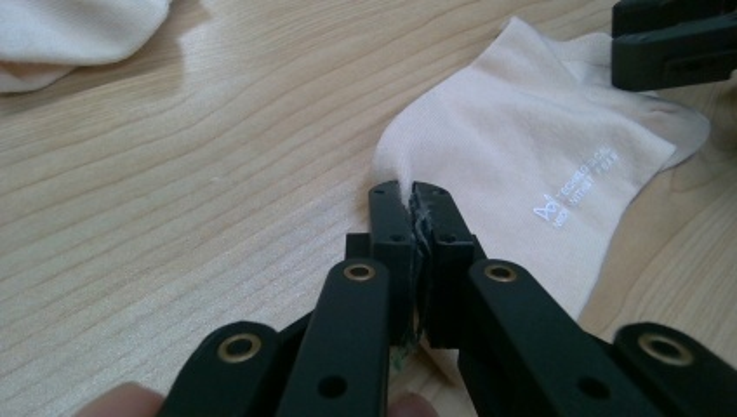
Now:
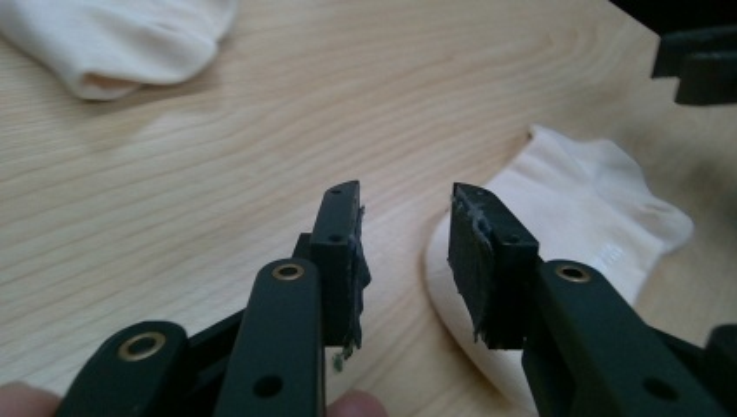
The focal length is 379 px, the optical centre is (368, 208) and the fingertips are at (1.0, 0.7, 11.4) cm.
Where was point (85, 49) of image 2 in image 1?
out of view
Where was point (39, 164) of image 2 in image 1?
out of view
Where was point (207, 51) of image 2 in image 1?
[155, 14]
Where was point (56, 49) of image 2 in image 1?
out of view
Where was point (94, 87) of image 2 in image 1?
[6, 76]
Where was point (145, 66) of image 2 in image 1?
[72, 43]
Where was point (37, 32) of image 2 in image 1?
out of view
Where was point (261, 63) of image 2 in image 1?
[233, 24]
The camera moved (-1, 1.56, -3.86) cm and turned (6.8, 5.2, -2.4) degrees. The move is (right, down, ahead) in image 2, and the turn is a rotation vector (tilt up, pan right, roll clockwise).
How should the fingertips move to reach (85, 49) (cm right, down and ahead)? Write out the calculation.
Match in image 1: out of view, so can't triangulate
Depth: about 13.7 cm
Right of the camera: about -10.4 cm
Down from the camera: about -5.8 cm
Offset = (right, down, depth) - fingertips = (-10.4, -5.8, 13.7) - (1.0, 0.7, 11.4) = (-11.4, -6.5, 2.3) cm
Is that point where the fingertips would close? no
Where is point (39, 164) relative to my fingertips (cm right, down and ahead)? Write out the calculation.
Match in image 1: out of view, so can't triangulate
Depth: about 12.6 cm
Right of the camera: about -11.1 cm
Down from the camera: about -1.5 cm
Offset = (right, down, depth) - fingertips = (-11.1, -1.5, 12.6) - (1.0, 0.7, 11.4) = (-12.1, -2.2, 1.2) cm
Is that point where the fingertips would close? no
